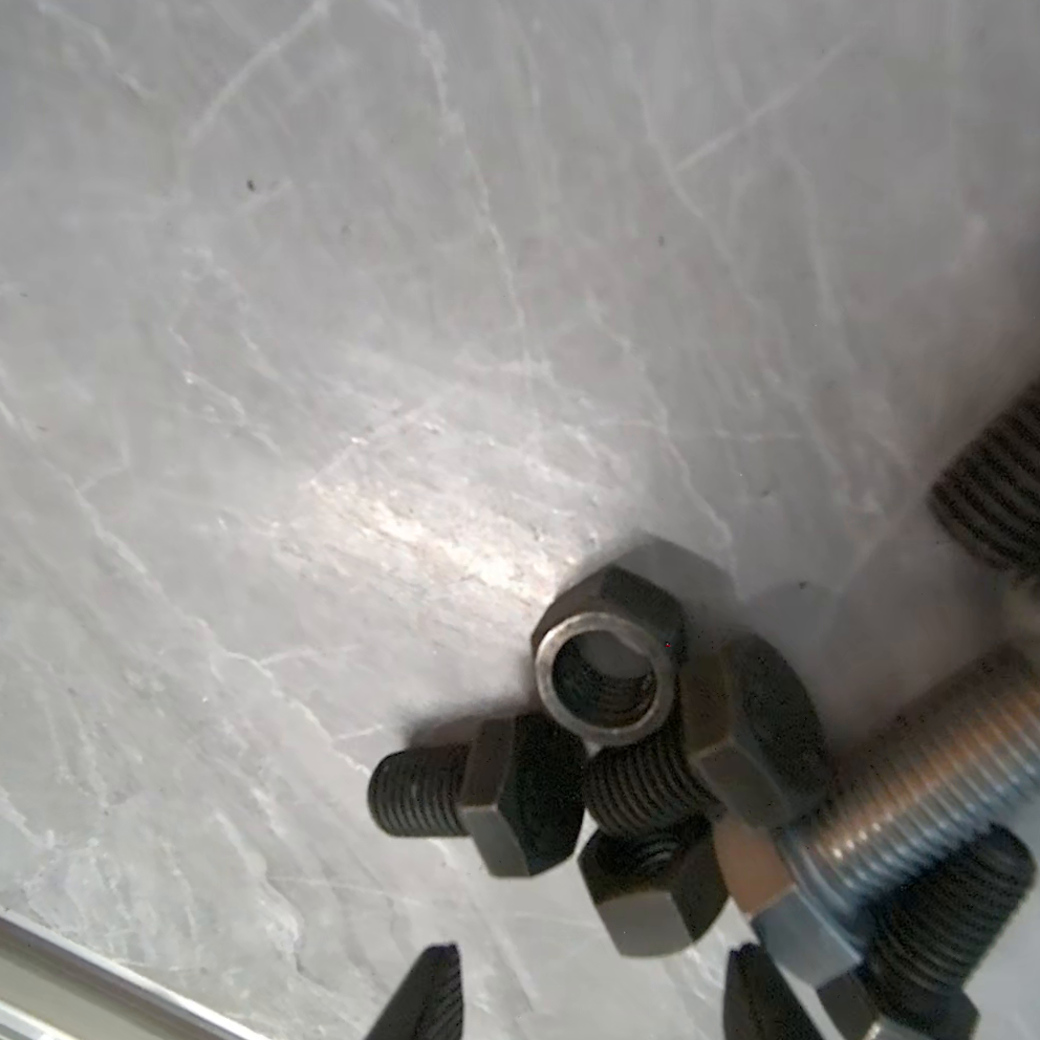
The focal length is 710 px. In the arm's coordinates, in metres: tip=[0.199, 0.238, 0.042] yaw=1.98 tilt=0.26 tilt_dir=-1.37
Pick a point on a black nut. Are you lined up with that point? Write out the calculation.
Black nut: pixel (606, 678)
Where the gripper would land: (607, 908)
Offset right in the image ≈ -0.003 m
Offset up in the image ≈ 0.028 m
Image right, in the arm's axes = (cos(yaw), sin(yaw)) = (cos(1.98), sin(1.98)) = (-0.398, 0.917)
Image up, in the arm's axes = (-sin(yaw), cos(yaw)) = (-0.917, -0.398)
Move = offset right × image right + offset up × image up = -0.003 × (-0.398, 0.917) + 0.028 × (-0.917, -0.398) = (-0.024, -0.014) m
Goal = tip + move = (0.199, 0.238) + (-0.024, -0.014) = (0.175, 0.224) m
Length of the move = √((-0.024)² + (-0.014)²) = 0.028 m
Lined up (within 0.02 m)? 0.028 ≥ 0.02, so no
